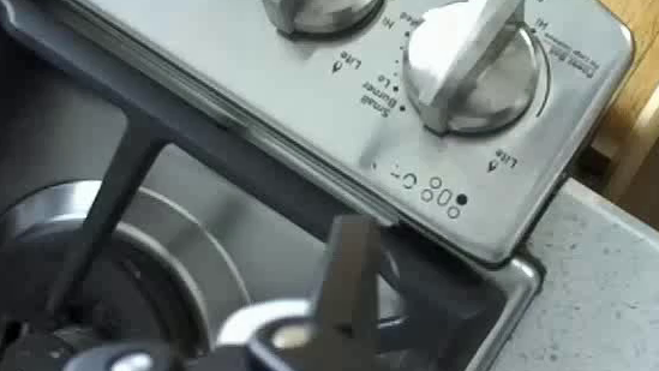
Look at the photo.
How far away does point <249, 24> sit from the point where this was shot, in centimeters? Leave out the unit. 34.9
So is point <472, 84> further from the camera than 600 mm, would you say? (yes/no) no
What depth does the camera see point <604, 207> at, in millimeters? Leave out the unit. 337
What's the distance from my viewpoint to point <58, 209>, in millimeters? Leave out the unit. 394
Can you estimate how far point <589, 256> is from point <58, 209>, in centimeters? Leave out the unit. 22.4
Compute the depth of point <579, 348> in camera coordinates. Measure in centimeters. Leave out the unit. 33.8
